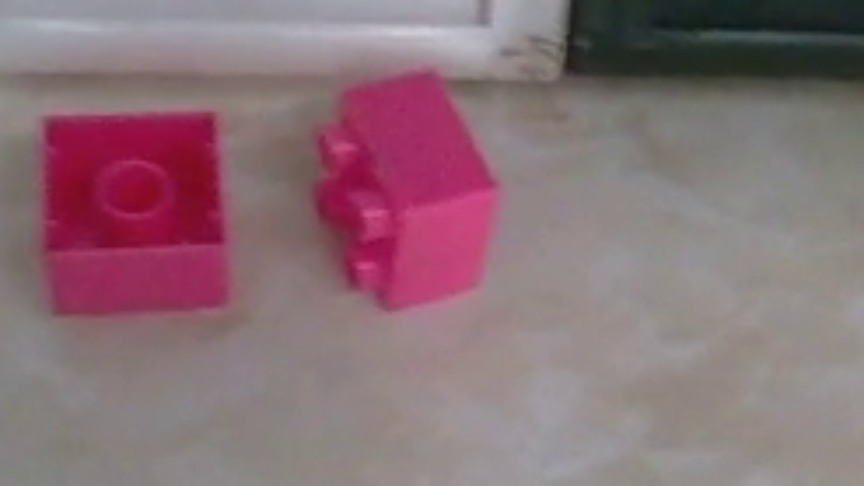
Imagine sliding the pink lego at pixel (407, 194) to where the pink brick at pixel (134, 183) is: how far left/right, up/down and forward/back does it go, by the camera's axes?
left by 2.0 inches, up by 0.1 inches, forward by 0.3 inches

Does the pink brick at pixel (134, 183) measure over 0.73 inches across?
yes

